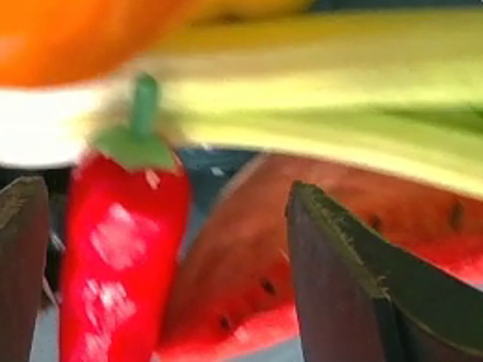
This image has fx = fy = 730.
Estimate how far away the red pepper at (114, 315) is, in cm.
19.0
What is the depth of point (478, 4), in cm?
20.3
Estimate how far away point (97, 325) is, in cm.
18.4
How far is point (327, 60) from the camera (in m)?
0.16
